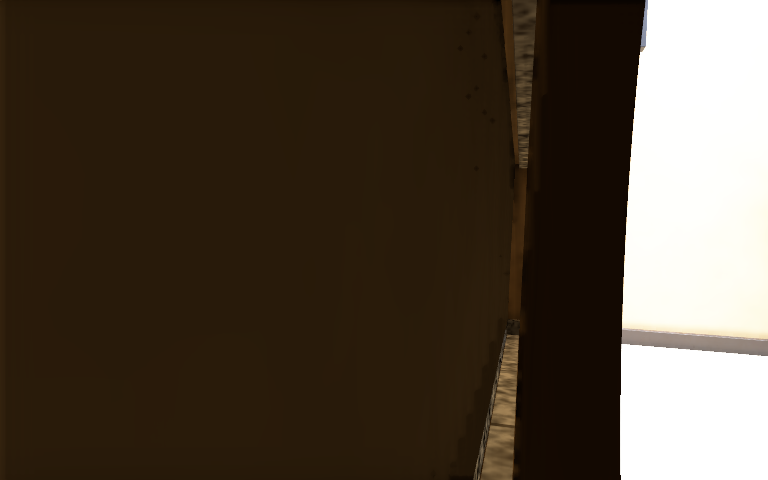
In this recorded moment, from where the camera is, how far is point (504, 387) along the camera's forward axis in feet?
5.78

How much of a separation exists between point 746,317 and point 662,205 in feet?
2.06

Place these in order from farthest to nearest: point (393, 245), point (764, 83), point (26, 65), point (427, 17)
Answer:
1. point (764, 83)
2. point (427, 17)
3. point (393, 245)
4. point (26, 65)

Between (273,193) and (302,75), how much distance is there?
0.03 m

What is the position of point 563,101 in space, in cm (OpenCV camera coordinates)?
(1.7, -1.3, 5.6)

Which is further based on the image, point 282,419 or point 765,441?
point 765,441

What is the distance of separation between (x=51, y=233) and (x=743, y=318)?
3.12 meters

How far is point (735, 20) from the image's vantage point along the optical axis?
2.69 m

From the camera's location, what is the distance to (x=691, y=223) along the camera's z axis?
271.8 centimetres

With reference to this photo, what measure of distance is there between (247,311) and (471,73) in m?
0.49

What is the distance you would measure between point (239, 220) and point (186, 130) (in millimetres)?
25

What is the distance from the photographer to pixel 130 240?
3.39 inches

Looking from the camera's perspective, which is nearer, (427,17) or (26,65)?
(26,65)

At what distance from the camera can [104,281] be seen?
81mm

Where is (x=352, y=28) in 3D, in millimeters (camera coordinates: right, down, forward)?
(-10, -68, 187)

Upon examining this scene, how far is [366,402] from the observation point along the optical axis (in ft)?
0.75

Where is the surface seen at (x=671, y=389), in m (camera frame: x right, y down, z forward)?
(0.918, 0.477, 1.846)

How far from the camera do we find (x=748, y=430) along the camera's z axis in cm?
144.2

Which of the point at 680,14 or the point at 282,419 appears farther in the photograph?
the point at 680,14

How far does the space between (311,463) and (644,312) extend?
2897 mm

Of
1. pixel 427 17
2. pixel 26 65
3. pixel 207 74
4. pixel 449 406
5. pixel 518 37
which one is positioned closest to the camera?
pixel 26 65

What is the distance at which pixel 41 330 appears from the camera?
71mm

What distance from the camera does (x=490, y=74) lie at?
831mm
